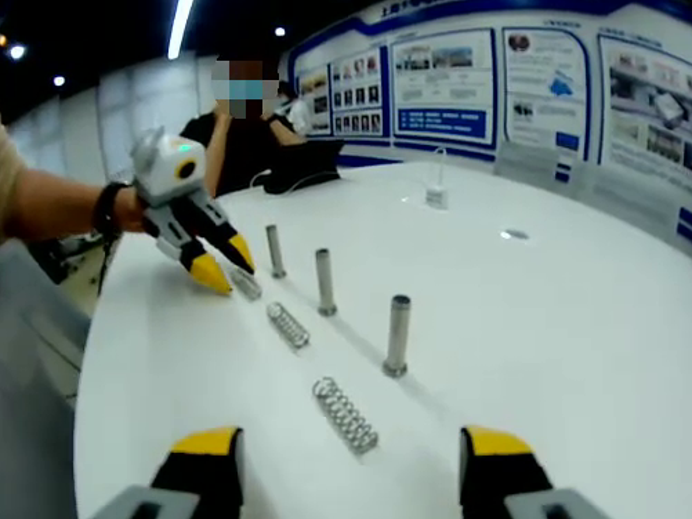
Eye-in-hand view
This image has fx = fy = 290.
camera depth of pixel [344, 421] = 0.143 metres
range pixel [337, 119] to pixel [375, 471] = 3.945 metres
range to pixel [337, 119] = 3.535 metres
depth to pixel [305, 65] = 3.743 metres
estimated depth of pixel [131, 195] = 0.268 metres
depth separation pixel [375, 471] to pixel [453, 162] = 2.228 metres
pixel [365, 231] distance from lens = 0.425 metres
